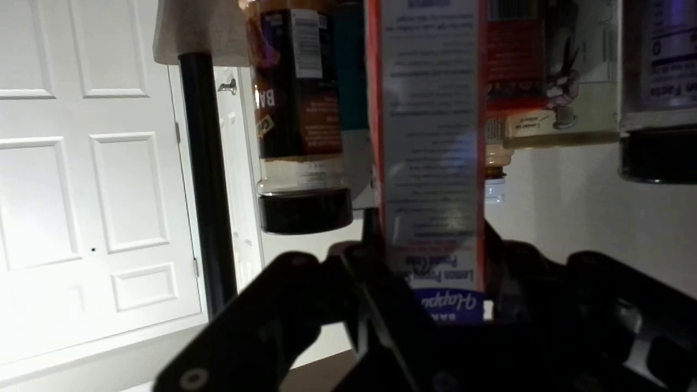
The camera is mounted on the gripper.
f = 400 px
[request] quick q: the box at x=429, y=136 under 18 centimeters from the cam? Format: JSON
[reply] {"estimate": true}
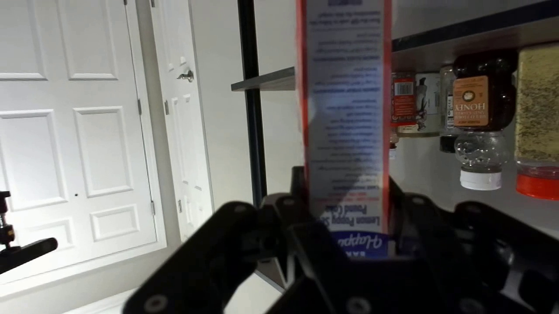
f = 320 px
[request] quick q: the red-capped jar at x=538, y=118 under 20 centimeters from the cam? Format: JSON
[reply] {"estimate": false}
